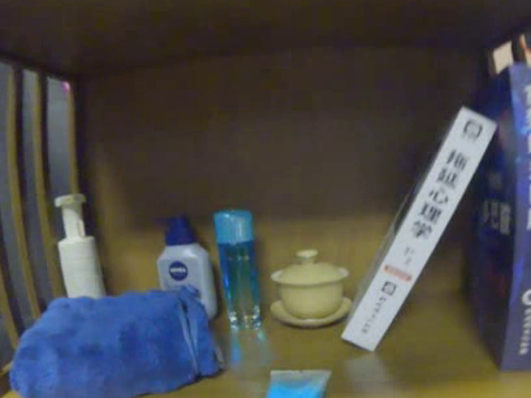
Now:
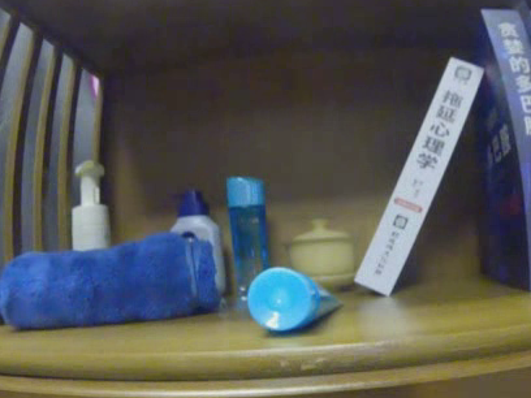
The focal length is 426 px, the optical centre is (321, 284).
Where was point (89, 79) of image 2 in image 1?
[56, 87]
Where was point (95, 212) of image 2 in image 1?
[83, 246]
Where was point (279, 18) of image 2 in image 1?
[270, 23]
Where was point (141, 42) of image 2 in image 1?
[113, 48]
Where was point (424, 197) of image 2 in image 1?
[415, 265]
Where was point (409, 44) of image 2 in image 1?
[417, 46]
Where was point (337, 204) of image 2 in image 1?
[328, 223]
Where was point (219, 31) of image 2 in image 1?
[201, 35]
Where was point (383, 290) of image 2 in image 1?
[368, 346]
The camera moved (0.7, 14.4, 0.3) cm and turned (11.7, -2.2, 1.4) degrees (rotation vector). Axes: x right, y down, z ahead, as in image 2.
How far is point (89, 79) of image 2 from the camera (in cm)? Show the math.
Same point in image 1: (56, 87)
Lens distortion: too large to triangulate
Depth by eye ~ 48.0 cm
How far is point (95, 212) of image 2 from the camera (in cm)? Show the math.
Same point in image 1: (83, 246)
Lens distortion: too large to triangulate
Depth by eye ~ 45.2 cm
